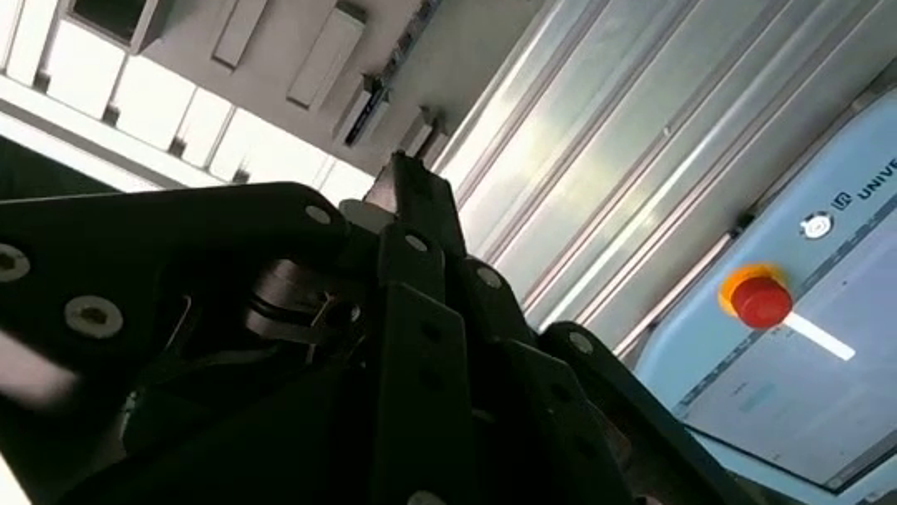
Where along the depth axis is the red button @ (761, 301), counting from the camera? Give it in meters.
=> Its depth is about 0.363 meters.
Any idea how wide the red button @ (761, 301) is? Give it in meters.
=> About 0.030 meters.
